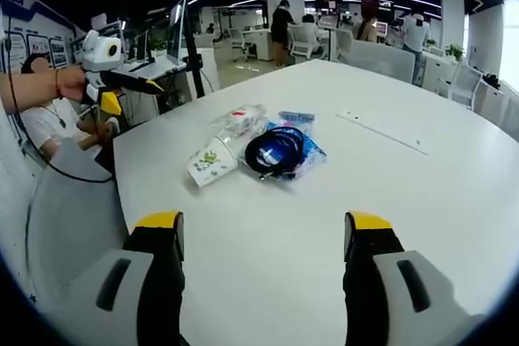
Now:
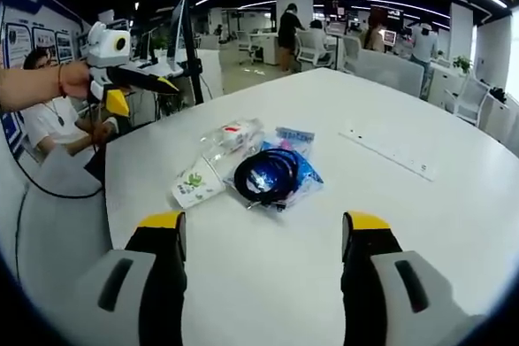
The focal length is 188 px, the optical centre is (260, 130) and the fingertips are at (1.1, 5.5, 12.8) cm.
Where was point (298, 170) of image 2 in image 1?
[303, 145]
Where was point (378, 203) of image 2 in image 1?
[378, 180]
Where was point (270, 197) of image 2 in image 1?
[280, 169]
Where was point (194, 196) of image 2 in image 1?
[209, 173]
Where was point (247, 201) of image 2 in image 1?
[258, 174]
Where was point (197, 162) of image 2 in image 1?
[211, 141]
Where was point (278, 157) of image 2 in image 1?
[285, 135]
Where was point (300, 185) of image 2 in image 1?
[306, 157]
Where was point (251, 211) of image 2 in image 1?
[262, 184]
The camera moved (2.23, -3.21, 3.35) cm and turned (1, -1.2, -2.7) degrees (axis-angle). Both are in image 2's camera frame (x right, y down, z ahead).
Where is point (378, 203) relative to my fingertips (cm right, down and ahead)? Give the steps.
In image 1: (378, 180)
Lens distortion: too large to triangulate
Estimated depth ≈ 27.1 cm
Right of the camera ≈ 21.6 cm
Down from the camera ≈ 13.3 cm
Offset = (right, down, depth) − fingertips = (21.6, 13.3, 27.1) − (1.1, 5.5, 12.8) = (20.5, 7.8, 14.3) cm
Between the fingers? no
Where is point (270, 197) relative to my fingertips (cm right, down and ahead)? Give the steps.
In image 1: (280, 169)
Lens distortion: too large to triangulate
Estimated depth ≈ 27.7 cm
Right of the camera ≈ 1.5 cm
Down from the camera ≈ 10.4 cm
Offset = (right, down, depth) − fingertips = (1.5, 10.4, 27.7) − (1.1, 5.5, 12.8) = (0.4, 4.9, 14.9) cm
Between the fingers? no
